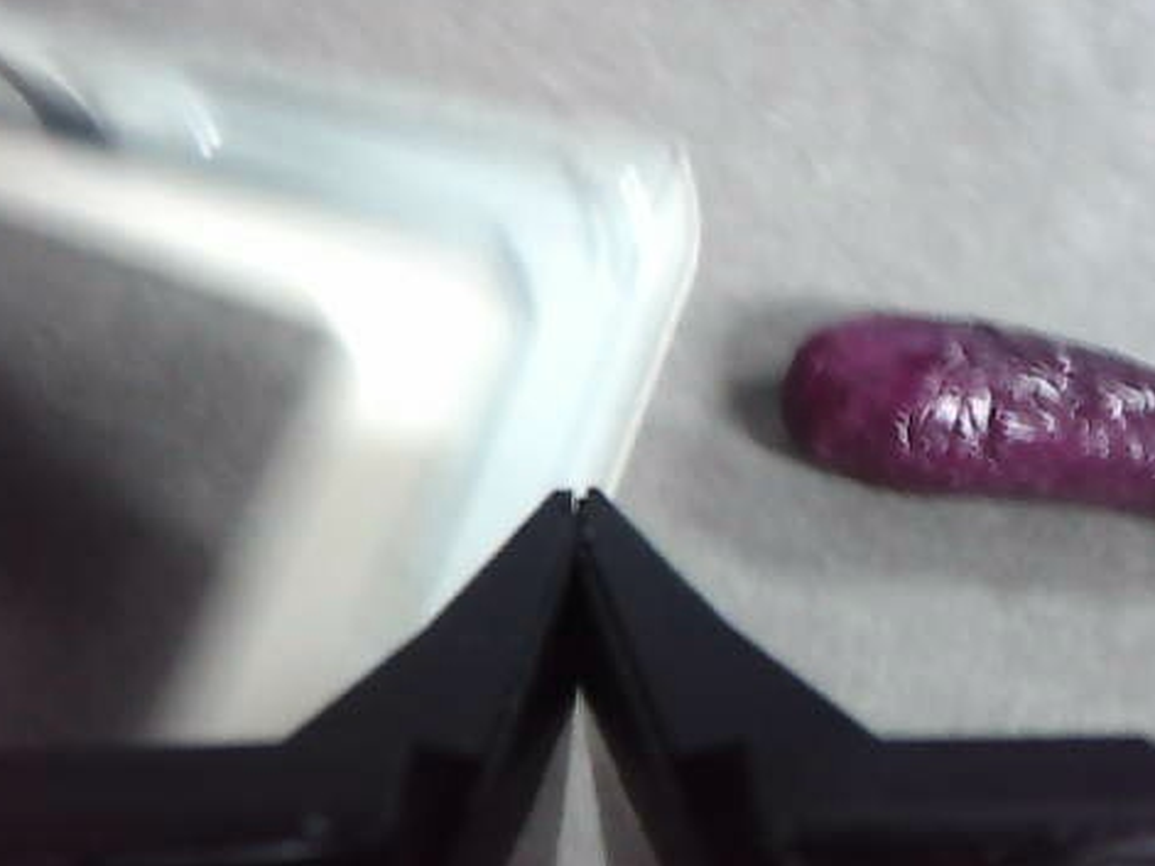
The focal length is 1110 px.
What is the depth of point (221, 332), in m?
0.243
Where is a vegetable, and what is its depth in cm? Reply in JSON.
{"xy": [896, 401], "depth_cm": 23.5}
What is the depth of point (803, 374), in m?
0.243
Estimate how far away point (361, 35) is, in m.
0.274
